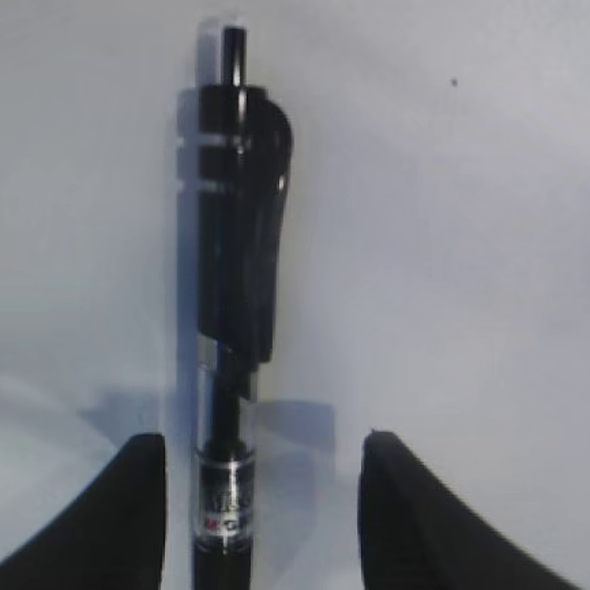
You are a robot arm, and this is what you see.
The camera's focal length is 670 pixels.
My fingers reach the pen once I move zero centimetres to the left, six centimetres up and one centimetre forward.
